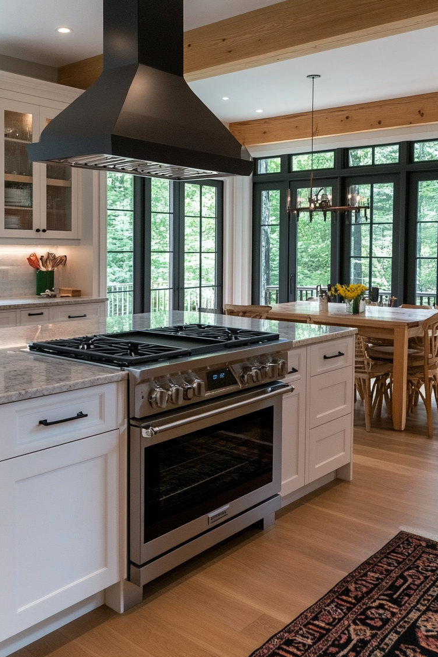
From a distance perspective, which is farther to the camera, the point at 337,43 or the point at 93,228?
the point at 93,228

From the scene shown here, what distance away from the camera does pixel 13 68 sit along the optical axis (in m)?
4.98

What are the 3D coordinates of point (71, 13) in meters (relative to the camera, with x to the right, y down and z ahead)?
(-0.96, -2.05, 3.95)

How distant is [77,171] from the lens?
5212 mm

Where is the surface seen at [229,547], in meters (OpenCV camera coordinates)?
(0.05, 0.98, 2.82)

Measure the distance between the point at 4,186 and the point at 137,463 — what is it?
10.5ft

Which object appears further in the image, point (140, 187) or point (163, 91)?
point (140, 187)

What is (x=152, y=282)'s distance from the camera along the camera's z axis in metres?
6.73

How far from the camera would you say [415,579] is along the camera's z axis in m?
2.54

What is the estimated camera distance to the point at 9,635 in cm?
192

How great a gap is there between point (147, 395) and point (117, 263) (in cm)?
422

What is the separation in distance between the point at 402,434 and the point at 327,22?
290 centimetres

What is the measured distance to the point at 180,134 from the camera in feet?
9.55

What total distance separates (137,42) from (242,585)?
2504mm

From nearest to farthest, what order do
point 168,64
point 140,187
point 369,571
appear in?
1. point 369,571
2. point 168,64
3. point 140,187

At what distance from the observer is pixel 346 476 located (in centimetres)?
366

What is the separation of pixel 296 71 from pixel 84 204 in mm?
2162

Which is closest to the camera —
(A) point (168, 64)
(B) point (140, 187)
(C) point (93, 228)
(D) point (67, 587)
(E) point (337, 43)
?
(D) point (67, 587)

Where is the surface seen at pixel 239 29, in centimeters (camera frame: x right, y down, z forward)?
(13, -198, 404)

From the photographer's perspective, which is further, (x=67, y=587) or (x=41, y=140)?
(x=41, y=140)

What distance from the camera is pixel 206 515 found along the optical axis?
256cm

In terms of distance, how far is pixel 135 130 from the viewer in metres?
2.68

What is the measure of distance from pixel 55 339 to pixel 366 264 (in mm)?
5015
